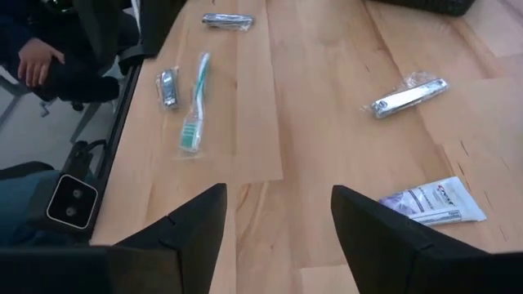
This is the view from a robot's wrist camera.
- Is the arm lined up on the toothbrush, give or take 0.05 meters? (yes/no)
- No
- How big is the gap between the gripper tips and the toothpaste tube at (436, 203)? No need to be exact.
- Approximately 0.15 meters
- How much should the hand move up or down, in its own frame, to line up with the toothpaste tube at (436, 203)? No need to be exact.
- Down by 0.05 meters
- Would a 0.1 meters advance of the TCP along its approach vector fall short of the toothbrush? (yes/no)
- Yes
